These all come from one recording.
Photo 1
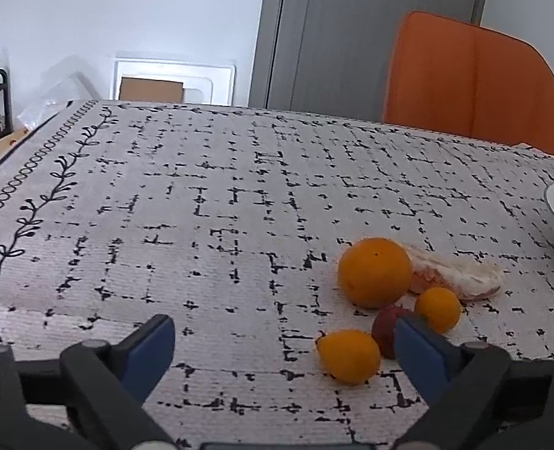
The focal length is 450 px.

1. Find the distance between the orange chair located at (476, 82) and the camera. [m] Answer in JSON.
{"estimate_m": 0.805}
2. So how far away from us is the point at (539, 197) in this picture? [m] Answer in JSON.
{"estimate_m": 0.409}
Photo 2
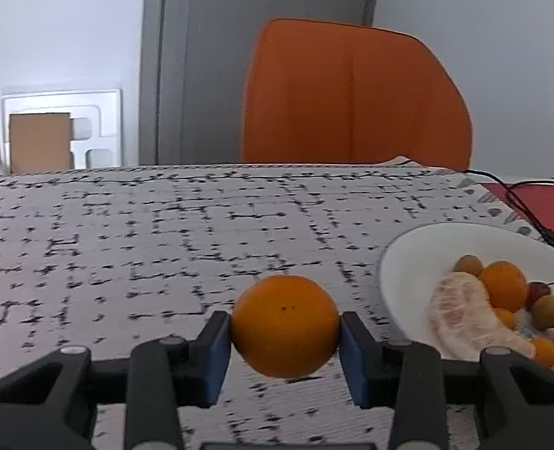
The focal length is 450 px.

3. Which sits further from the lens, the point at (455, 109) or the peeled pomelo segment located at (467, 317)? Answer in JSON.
{"estimate": "point at (455, 109)"}
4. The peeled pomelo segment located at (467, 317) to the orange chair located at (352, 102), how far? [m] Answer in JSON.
{"estimate_m": 0.606}
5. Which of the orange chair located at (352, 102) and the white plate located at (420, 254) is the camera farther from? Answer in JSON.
{"estimate": "orange chair"}
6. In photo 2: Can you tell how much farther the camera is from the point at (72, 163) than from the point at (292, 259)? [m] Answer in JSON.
{"estimate_m": 1.197}
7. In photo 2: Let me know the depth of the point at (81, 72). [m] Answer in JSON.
{"estimate_m": 1.449}
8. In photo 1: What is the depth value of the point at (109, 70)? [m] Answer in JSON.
{"estimate_m": 1.585}
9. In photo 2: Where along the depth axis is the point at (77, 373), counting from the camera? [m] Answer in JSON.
{"estimate_m": 0.082}
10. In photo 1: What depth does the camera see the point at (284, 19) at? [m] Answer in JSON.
{"estimate_m": 1.547}
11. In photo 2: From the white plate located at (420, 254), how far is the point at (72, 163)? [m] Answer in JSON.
{"estimate_m": 1.514}
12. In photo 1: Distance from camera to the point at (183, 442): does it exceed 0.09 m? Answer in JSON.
{"estimate": true}
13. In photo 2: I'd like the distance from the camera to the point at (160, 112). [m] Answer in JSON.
{"estimate_m": 1.600}
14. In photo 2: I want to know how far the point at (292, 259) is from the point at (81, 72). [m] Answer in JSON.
{"estimate_m": 1.441}
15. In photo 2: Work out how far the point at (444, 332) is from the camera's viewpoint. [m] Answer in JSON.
{"estimate_m": 0.262}
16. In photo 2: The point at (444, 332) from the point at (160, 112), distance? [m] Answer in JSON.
{"estimate_m": 1.521}
